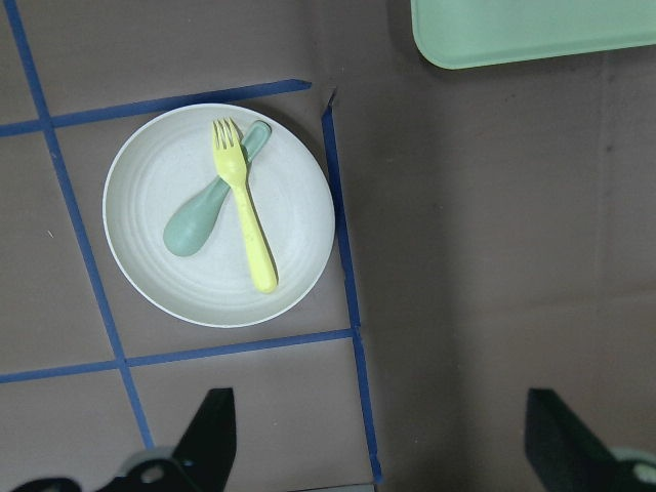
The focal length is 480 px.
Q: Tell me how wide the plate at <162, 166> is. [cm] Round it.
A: 20
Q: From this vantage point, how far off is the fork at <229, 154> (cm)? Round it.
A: 41
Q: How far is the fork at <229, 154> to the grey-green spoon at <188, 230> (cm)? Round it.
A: 8
